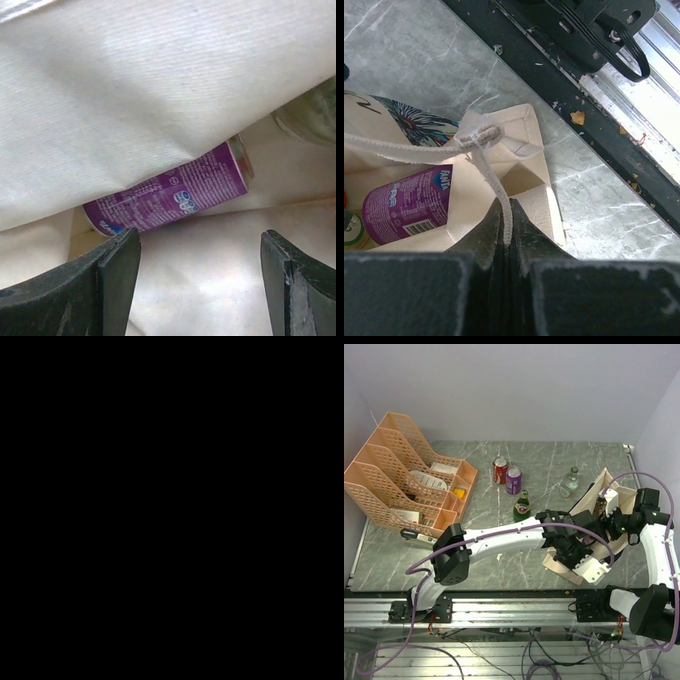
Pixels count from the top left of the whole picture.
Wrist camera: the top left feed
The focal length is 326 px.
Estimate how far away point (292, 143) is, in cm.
25.0
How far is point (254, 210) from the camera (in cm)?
26.0
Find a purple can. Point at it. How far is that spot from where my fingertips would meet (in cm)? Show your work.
Where the fingertips would meet: at (205, 232), depth ≈ 14.9 cm
Purple can: at (169, 194), depth ≈ 21.0 cm
Forward = object depth − fingertip depth = 21.0 − 14.9 = 6.1 cm
Right of the fingertips ≈ -2.5 cm
Down from the fingertips ≈ -1.8 cm
Straight-line distance = √(forward² + right² + down²) = √(6.1² + (-2.5)² + (-1.8)²) = 6.8 cm
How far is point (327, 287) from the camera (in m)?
0.081
